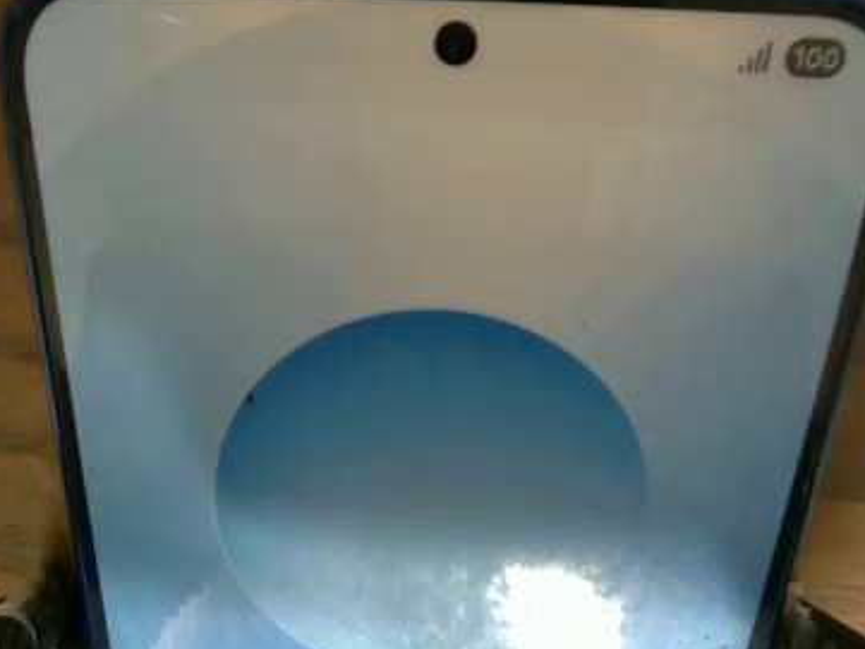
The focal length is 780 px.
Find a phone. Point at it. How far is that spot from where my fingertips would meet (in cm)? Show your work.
Where the fingertips would meet: pixel (408, 638), depth ~ 9.5 cm
Phone: pixel (454, 216), depth ~ 7.0 cm
Forward = object depth - fingertip depth = 7.0 - 9.5 = -2.5 cm
Right of the fingertips ~ 0.4 cm
Down from the fingertips ~ -4.7 cm
Straight-line distance = sqrt(forward**2 + right**2 + down**2) = sqrt((-2.5)**2 + 0.4**2 + (-4.7)**2) = 5.3 cm
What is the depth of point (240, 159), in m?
0.068
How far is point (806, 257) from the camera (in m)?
0.072
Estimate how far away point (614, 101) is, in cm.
6.6
